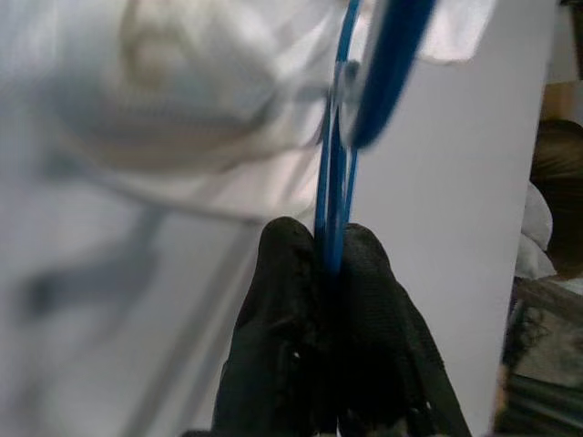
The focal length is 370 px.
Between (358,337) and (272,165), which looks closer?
(358,337)

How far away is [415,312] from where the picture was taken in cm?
6.8

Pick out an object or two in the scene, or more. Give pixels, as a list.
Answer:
- blue wires (336, 174)

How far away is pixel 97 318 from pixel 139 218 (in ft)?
0.102

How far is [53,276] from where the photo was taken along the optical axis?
9.8 cm

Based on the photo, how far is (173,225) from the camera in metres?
0.119

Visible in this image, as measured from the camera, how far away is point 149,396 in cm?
12.0

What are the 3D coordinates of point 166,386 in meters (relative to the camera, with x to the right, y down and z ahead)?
(-0.041, 0.057, 0.123)

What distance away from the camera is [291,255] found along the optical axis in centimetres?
7.2

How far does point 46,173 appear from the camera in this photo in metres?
0.094

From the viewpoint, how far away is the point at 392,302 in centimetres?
6.6

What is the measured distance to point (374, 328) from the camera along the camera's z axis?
62mm

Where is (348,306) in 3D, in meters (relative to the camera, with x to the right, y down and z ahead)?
(0.011, 0.016, 0.067)

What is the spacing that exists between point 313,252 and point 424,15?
4.7 cm

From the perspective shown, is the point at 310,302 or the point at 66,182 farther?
the point at 66,182

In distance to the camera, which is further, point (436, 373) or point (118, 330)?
point (118, 330)

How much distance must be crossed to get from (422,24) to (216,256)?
104mm
